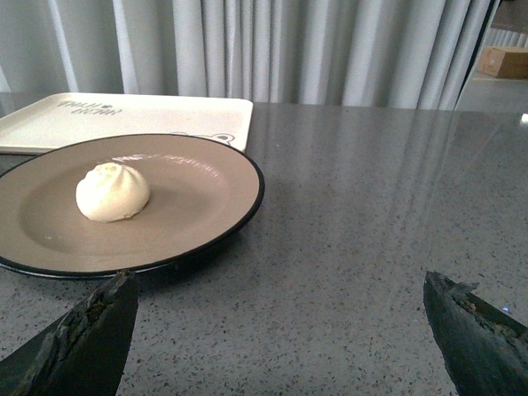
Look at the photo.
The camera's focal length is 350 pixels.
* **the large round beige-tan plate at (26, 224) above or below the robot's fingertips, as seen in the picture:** above
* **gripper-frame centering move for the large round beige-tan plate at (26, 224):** left: 169 millimeters; down: 74 millimeters
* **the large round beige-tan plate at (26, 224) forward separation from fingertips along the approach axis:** 140 millimeters
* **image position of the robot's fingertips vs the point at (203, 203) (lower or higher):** lower
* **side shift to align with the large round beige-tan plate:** left: 169 millimeters
